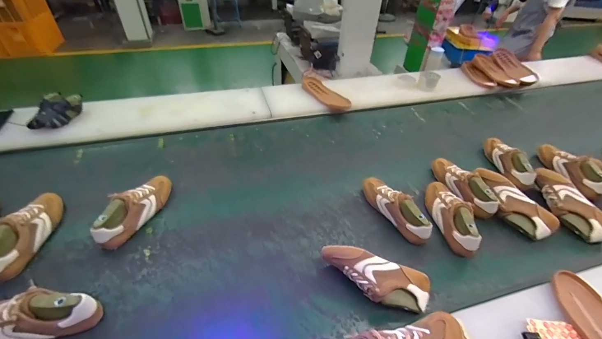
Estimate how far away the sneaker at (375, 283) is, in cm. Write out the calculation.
Opposite edges: (322, 256), (429, 298)
Physical size across the view ≈ 26.1 cm
Size in pixels = √((429 − 322)² + (298 − 256)²) = 115 px
Focal length ≈ 290 px
Depth = focal length × physical size ÷ size in pixels = 290 × 26.1 ÷ 115 = 65.8 cm
